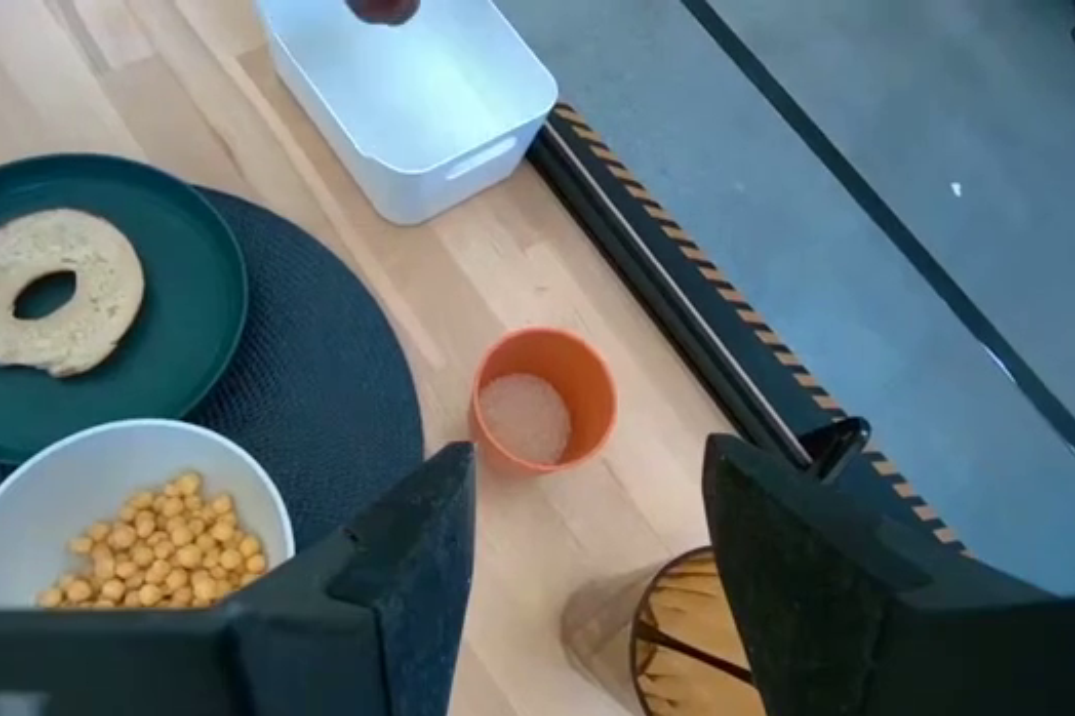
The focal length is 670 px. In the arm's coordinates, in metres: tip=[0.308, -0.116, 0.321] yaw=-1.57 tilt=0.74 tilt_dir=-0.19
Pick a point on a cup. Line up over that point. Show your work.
Cup: pixel (540, 401)
Going straight down, the gripper lands at: (442, 582)
Error right in the picture: about 0.060 m
Error up in the picture: about 0.118 m
Picture right, in the arm's axes = (cos(yaw), sin(yaw)) = (cos(-1.57), sin(-1.57)) = (0.001, -1.000)
Picture up, in the arm's axes = (-sin(yaw), cos(yaw)) = (1.000, 0.001)
Move = error right * picture right + error up * picture up = 0.060 * (0.001, -1.000) + 0.118 * (1.000, 0.001) = (0.118, -0.060) m
Goal = tip + move = (0.308, -0.116) + (0.118, -0.060) = (0.426, -0.176) m
Length of the move = sqrt(0.118^2 + (-0.060)^2) = 0.132 m
Lined up before the move (within 0.02 m)? 0.132 >= 0.02, so no
